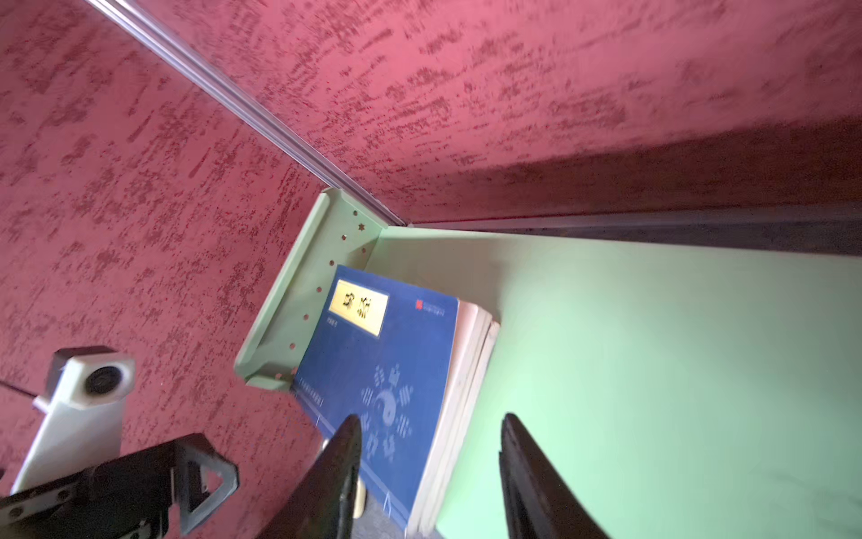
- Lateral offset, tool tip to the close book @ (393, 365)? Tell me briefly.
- For the close book: 0.026 m left.
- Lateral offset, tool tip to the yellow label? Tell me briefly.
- For the yellow label: 0.066 m left.
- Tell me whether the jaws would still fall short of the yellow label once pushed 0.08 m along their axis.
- yes
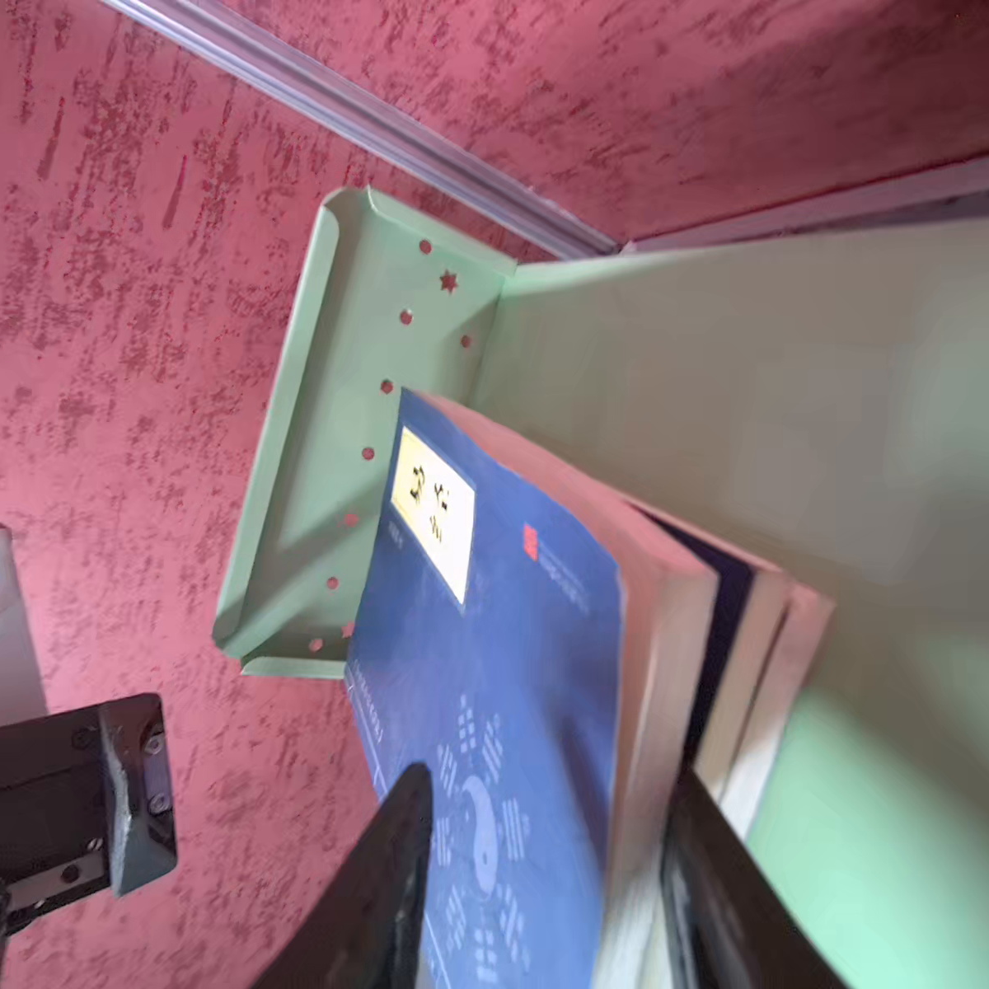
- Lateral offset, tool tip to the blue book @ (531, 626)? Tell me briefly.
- For the blue book @ (531, 626): 0.002 m left.
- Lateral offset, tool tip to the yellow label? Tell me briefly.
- For the yellow label: 0.036 m left.
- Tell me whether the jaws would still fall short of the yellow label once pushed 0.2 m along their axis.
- no
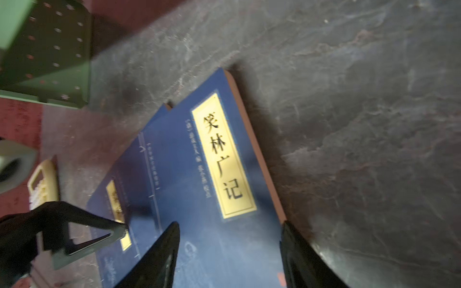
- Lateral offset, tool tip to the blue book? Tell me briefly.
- For the blue book: 0.036 m left.
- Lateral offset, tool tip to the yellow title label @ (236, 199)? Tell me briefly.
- For the yellow title label @ (236, 199): 0.006 m right.
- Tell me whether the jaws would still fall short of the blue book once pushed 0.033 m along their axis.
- yes
